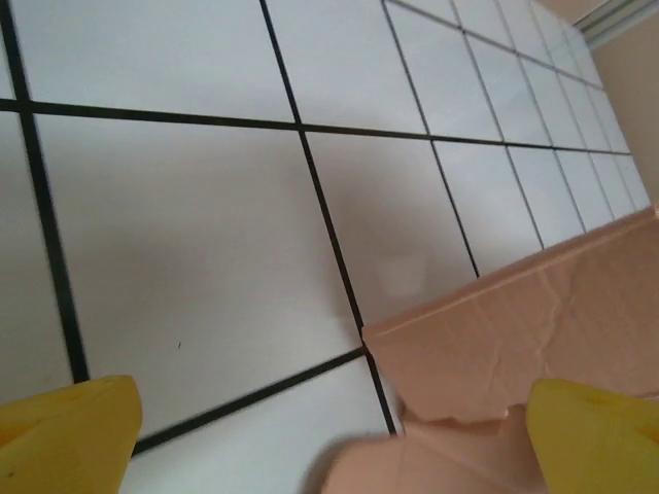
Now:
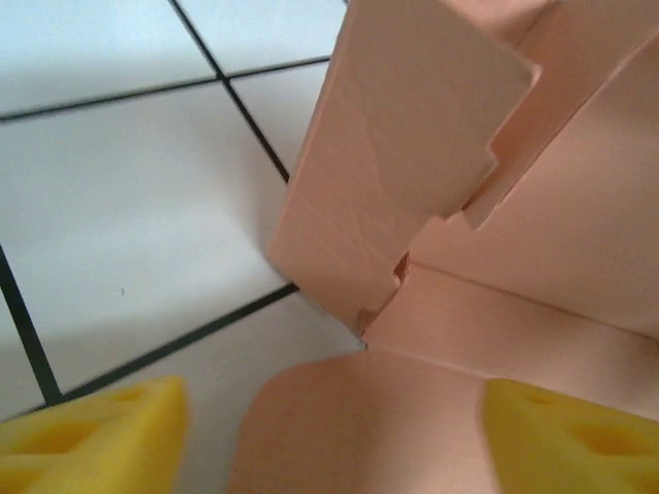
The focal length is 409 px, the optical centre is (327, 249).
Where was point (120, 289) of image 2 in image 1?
[178, 342]
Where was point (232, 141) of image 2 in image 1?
[297, 199]
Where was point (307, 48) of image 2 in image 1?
[372, 117]
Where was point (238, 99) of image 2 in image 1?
[309, 154]
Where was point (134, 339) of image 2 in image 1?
[183, 399]
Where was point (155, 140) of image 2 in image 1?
[232, 179]
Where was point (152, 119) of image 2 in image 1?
[232, 155]
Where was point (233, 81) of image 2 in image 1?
[308, 133]
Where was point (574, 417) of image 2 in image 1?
on the gripper
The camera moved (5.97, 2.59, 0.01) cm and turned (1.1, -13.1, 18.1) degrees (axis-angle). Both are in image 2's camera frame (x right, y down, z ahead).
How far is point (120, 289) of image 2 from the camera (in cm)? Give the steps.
Match in image 1: (178, 342)
Lens distortion: small
Without the rotation = (178, 342) rotated by (-1.1, 13.1, -18.1) degrees = (311, 372)
Shift in x = 311 - 120 = 191 px
Pixels from centre = 311 - 327 = -16 px
Depth = (focal length × move right - pixels from centre × move ahead) / shift = (409 × 5.97 - (-16) × 0.01) / 191 = (2441.73 - (-0.16)) / 191 = 2441.89 / 191 = 12.8 cm
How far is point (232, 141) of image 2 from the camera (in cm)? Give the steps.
Match in image 1: (297, 199)
Lens distortion: small
Without the rotation = (297, 199) rotated by (-1.1, 13.1, -18.1) degrees = (377, 204)
Shift in x = 377 - 232 = 145 px
Pixels from centre = 377 - 327 = 50 px
Depth = (focal length × move right - pixels from centre × move ahead) / shift = (409 × 5.97 - 50 × 0.01) / 145 = (2441.73 - 0.5) / 145 = 2441.23 / 145 = 16.8 cm
